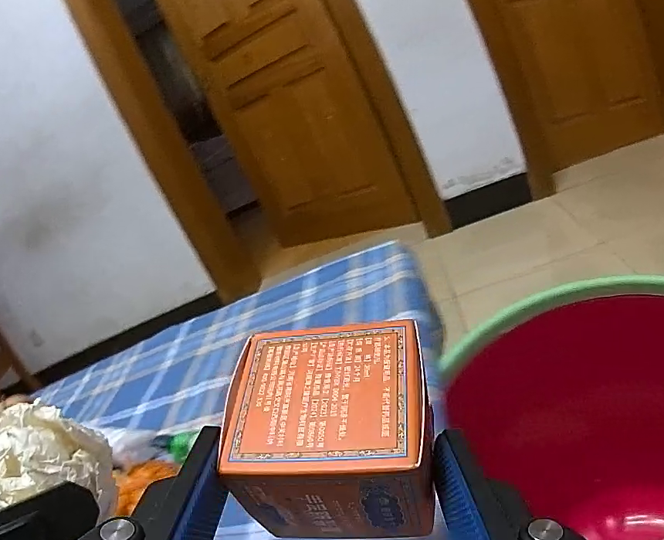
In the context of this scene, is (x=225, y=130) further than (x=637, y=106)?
Yes

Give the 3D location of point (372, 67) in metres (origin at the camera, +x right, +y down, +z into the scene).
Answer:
(0.140, -0.718, 1.580)

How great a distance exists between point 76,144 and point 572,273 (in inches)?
73.34

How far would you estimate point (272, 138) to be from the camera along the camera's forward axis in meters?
2.132

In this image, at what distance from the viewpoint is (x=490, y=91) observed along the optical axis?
1.581 meters

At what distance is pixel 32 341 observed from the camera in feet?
7.021

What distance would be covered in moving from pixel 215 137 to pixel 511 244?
232.1cm

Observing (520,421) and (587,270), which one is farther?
(587,270)

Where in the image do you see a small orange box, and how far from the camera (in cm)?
[329,405], 10.6 cm

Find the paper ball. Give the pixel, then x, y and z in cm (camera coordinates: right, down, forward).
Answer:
(39,451), at (-9.6, 5.7, 12.6)

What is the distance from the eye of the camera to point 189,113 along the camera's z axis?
3.214 metres

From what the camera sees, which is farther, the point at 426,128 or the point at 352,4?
the point at 426,128

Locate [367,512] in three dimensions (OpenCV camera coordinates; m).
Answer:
(0.008, 0.058, 0.104)

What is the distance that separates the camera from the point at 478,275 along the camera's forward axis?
1.452 m

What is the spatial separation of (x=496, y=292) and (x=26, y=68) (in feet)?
6.497

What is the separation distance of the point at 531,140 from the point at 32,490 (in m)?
1.835

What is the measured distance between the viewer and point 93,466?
13.6 cm

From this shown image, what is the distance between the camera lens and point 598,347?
0.296 m

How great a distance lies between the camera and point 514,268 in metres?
1.396
